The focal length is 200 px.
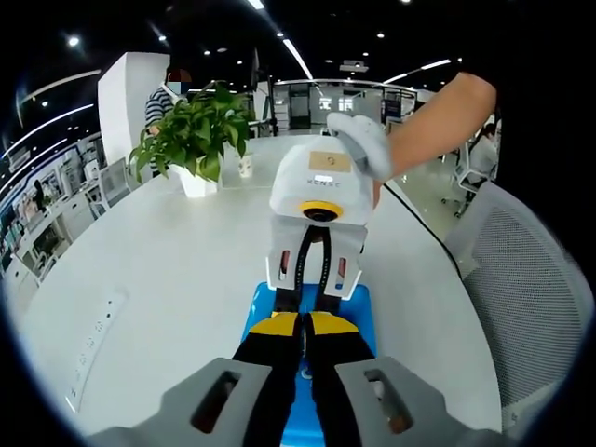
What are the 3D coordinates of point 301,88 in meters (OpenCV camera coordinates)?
(0.013, -4.109, 4.906)

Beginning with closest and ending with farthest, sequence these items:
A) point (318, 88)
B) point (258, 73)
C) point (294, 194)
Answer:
point (294, 194)
point (258, 73)
point (318, 88)

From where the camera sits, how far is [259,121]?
1.612 metres

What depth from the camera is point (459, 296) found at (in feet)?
0.693

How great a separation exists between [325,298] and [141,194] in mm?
928

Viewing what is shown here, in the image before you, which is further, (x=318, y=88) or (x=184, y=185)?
(x=318, y=88)

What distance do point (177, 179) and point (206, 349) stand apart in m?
0.822

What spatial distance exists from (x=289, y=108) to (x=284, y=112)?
187 millimetres

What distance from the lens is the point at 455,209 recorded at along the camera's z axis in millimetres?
1872

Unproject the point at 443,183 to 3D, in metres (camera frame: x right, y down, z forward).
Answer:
(2.336, -0.656, 2.542)

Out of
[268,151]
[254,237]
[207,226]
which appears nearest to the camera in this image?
[254,237]

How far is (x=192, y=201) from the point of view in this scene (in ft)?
1.757

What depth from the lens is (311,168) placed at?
11.1cm

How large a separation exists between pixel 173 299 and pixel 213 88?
0.541 metres

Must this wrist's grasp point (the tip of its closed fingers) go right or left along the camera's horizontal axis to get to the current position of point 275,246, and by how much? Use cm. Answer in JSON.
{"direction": "left", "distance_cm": 2.6}

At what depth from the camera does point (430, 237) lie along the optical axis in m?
0.338

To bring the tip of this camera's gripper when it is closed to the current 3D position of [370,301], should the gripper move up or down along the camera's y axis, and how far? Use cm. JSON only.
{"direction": "down", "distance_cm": 2.2}

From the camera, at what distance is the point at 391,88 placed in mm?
4411

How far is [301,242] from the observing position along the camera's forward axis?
17.0 cm

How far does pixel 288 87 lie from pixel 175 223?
20.002 feet

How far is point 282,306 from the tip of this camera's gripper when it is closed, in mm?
47

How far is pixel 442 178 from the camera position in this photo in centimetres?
277.7

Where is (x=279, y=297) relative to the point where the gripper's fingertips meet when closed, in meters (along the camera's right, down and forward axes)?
(-0.021, 0.004, 0.044)

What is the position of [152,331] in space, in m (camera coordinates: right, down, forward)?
(-0.211, 0.152, 0.187)

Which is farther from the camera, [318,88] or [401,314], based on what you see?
[318,88]

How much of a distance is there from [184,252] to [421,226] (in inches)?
19.47

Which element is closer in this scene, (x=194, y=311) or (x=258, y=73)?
(x=194, y=311)
